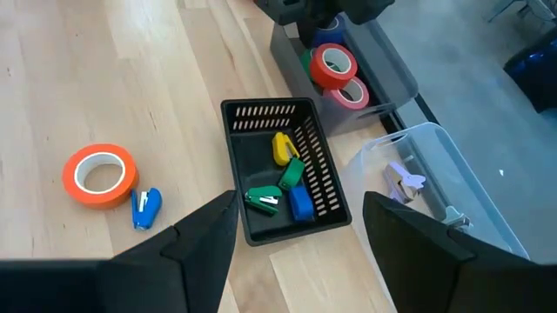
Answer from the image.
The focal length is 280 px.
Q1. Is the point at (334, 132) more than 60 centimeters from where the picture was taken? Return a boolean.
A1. False

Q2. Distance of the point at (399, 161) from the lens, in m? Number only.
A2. 0.407

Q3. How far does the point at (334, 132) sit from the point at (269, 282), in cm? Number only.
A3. 20.6

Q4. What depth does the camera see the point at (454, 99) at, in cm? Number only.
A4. 193.7

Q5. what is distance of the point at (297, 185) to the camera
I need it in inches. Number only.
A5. 13.2

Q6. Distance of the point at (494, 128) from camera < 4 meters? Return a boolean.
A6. True

